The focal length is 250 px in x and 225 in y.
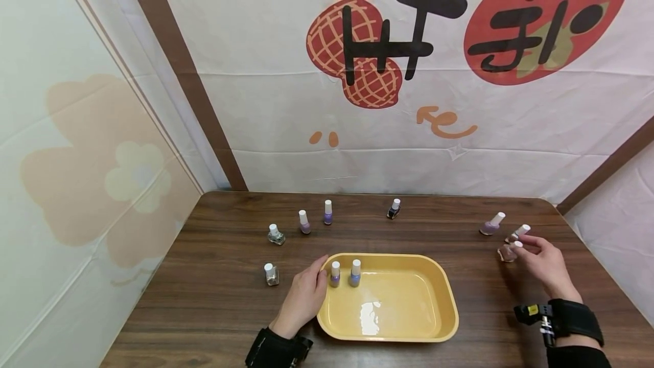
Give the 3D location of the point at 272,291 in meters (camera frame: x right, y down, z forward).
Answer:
(-0.138, 0.250, 0.512)

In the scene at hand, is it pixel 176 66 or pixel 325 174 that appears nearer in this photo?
pixel 176 66

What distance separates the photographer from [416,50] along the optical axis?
434mm

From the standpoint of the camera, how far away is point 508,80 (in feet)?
1.566

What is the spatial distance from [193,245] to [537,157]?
0.878 metres

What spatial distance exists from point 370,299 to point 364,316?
0.119 feet

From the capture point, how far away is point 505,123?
0.552 metres

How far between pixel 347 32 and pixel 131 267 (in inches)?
24.71

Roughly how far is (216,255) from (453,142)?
2.088 ft

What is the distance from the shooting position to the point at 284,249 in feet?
1.902

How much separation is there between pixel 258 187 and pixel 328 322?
42.5 centimetres

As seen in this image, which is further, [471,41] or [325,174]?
[325,174]

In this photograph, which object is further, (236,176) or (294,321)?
(236,176)

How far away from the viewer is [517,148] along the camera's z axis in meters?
0.603

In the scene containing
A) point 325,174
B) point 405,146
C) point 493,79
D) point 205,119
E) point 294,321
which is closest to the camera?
point 294,321

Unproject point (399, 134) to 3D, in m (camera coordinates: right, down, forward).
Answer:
(0.142, -0.125, 0.573)

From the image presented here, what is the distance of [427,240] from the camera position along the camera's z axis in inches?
23.91

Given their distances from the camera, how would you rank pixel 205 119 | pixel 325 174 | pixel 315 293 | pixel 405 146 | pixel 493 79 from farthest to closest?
pixel 325 174, pixel 405 146, pixel 205 119, pixel 493 79, pixel 315 293

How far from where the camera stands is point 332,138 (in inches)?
22.47

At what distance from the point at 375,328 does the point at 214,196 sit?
0.554m

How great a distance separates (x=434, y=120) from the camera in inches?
21.50

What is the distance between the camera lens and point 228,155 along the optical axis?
2.016 feet

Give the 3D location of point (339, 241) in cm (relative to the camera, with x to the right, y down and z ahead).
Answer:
(0.0, 15.8, 60.1)
